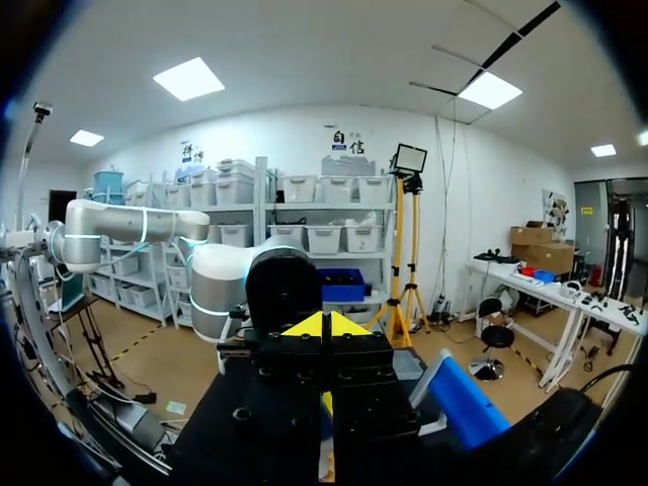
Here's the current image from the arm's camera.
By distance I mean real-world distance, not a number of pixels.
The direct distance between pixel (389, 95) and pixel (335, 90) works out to 0.6 meters.
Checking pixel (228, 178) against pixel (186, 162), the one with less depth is pixel (228, 178).
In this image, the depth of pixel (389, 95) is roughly 1.9 meters.
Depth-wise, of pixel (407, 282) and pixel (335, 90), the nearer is pixel (335, 90).
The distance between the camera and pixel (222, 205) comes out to 1.8 meters.
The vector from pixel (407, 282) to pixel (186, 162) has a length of 3.2 meters.
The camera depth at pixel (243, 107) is 2.1 meters.
